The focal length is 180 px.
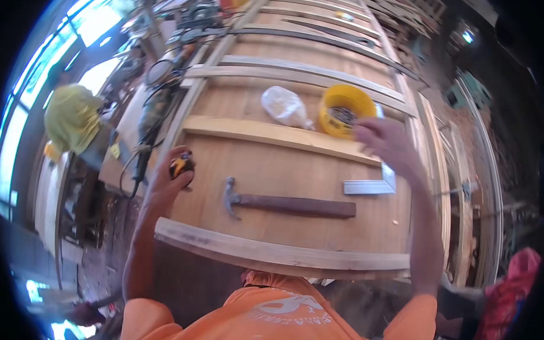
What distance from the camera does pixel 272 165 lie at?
46.6cm

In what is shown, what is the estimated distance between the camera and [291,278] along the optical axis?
487 millimetres

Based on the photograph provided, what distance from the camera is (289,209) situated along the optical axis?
0.432 meters

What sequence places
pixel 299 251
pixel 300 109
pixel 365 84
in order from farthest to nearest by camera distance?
pixel 365 84, pixel 300 109, pixel 299 251

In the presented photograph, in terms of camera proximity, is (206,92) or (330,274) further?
(206,92)

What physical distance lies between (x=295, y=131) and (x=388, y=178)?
296 mm

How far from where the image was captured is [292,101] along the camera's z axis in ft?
1.548

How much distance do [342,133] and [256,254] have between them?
1.200 feet

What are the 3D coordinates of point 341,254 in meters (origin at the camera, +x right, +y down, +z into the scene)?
(0.164, 0.197, 0.373)

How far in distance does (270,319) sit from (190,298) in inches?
67.10

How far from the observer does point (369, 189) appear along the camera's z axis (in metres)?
0.444

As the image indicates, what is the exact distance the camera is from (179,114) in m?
0.475

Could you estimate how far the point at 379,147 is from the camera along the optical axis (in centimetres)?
27.0

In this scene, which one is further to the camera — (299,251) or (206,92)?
(206,92)

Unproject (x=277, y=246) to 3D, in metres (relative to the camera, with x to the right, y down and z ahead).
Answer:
(0.012, 0.168, 0.372)

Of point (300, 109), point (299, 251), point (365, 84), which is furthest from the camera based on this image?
point (365, 84)

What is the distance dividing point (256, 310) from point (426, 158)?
67.7 cm

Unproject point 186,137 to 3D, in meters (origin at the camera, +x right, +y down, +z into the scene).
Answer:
(-0.254, -0.101, 0.496)

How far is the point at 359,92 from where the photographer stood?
45.6cm

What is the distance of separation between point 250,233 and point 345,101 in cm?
50.5

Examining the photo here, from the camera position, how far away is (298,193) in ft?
1.469

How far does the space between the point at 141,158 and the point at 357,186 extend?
700mm

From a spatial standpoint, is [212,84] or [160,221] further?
[212,84]
